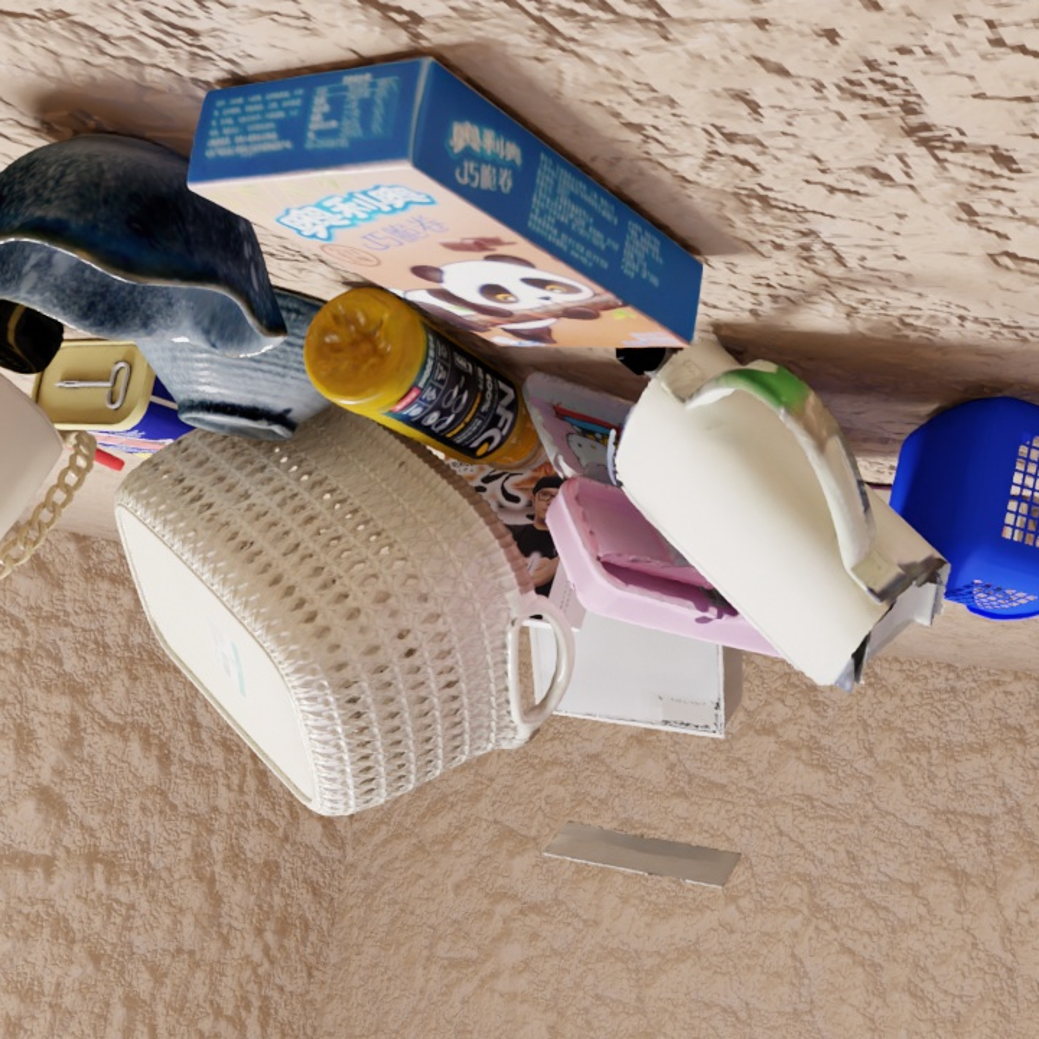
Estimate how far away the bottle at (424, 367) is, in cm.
64.8
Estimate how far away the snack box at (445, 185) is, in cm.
42.3
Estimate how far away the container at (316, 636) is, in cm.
71.7
